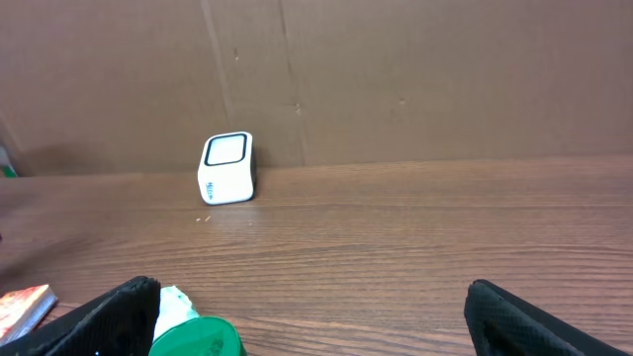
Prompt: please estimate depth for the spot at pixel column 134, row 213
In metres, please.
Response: 0.566 m

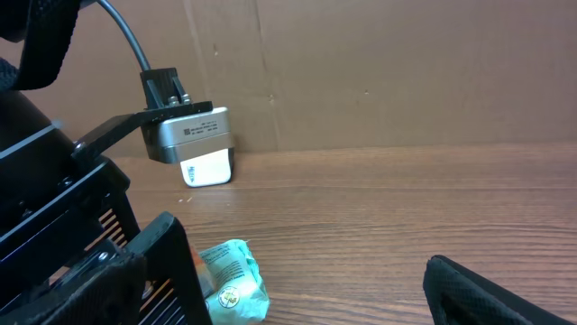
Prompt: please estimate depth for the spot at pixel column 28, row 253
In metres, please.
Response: 0.107 m

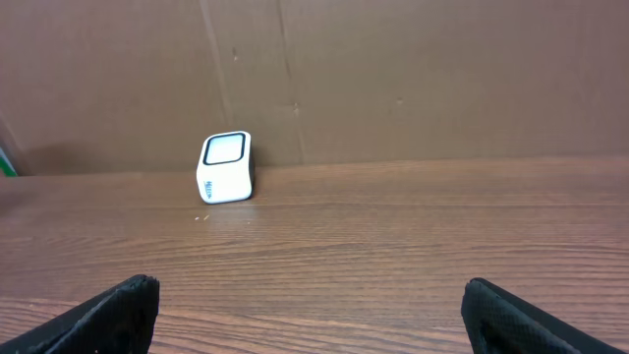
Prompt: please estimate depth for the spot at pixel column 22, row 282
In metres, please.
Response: 0.420 m

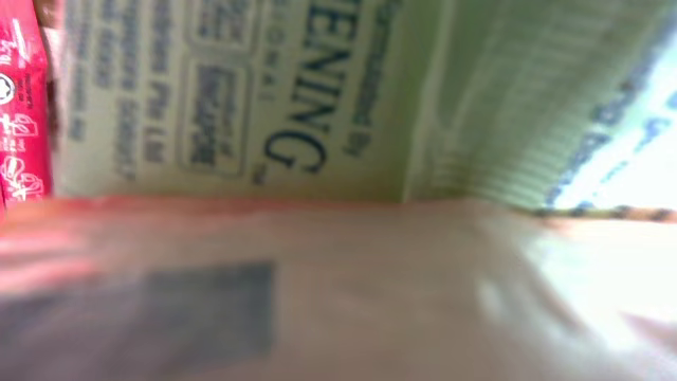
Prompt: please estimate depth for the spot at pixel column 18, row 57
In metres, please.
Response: 0.088 m

